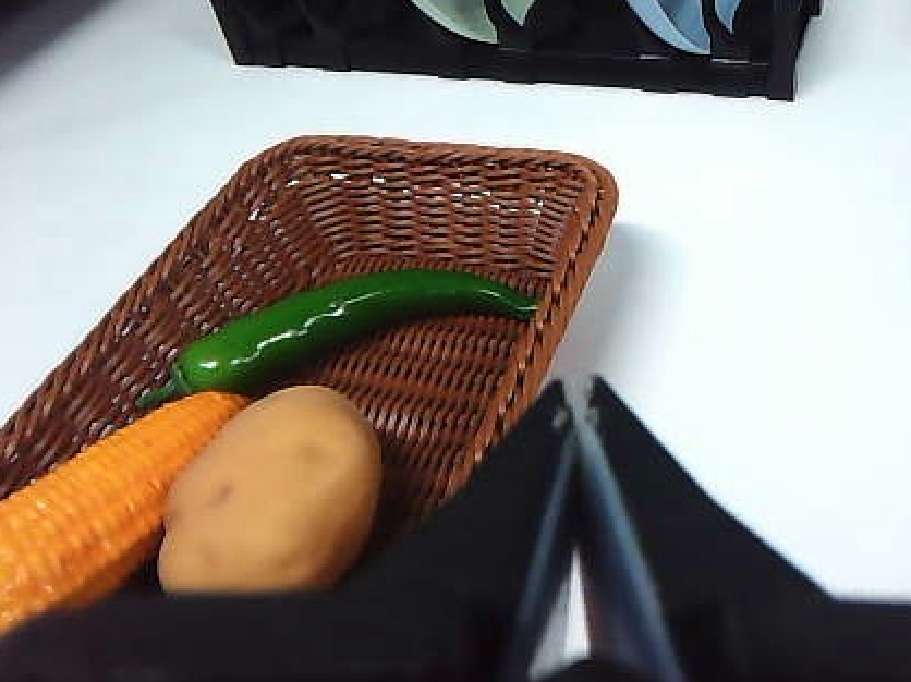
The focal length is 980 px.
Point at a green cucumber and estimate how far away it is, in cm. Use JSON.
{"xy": [325, 319], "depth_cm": 43.4}
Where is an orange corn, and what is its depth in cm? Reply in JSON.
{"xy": [68, 528], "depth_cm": 32.7}
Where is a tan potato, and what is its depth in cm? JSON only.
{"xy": [273, 489], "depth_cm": 33.0}
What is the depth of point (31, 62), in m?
0.772
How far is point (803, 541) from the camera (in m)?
0.370
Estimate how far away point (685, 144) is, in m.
0.580
